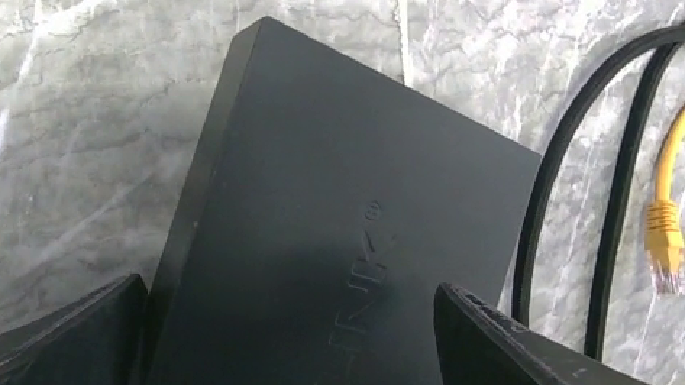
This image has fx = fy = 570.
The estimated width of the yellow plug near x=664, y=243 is 18 millimetres.
